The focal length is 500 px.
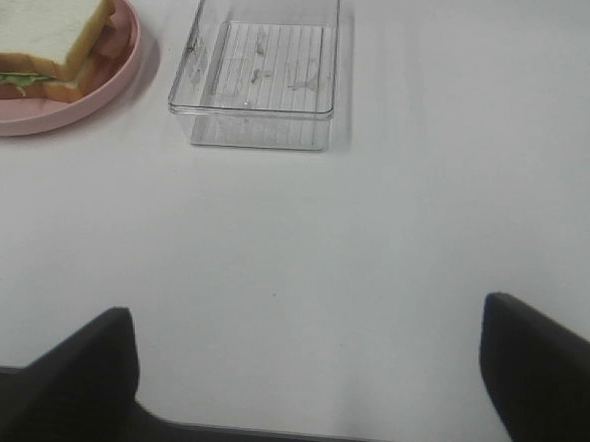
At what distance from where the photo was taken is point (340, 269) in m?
0.360

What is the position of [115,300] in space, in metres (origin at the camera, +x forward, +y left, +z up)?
(0.351, 0.124, -0.055)

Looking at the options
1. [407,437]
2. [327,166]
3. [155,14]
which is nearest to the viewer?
[407,437]

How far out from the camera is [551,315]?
1.110ft

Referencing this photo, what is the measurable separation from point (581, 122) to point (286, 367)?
0.326m

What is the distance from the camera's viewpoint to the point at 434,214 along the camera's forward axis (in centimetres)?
38.3

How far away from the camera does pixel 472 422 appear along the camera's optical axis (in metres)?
0.304

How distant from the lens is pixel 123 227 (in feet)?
1.259

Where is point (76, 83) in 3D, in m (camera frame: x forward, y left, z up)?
(0.437, 0.189, 0.119)

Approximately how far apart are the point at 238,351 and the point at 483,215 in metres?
0.207

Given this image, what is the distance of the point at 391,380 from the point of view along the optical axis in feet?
1.042

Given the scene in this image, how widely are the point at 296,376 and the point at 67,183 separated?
24.0 centimetres

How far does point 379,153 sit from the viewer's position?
0.417 metres

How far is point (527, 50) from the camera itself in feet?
1.580

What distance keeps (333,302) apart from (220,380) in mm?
88

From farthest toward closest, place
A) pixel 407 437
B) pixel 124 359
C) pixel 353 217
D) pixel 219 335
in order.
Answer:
pixel 353 217, pixel 219 335, pixel 407 437, pixel 124 359

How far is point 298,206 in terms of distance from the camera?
1.281 ft

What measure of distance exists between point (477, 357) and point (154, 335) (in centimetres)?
21.0

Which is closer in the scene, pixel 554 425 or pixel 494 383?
pixel 554 425

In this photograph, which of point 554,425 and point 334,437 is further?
point 334,437

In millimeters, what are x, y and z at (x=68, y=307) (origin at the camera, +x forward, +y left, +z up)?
(350, 154, -59)

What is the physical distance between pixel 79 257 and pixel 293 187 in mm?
167

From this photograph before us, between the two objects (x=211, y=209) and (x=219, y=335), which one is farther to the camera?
(x=211, y=209)
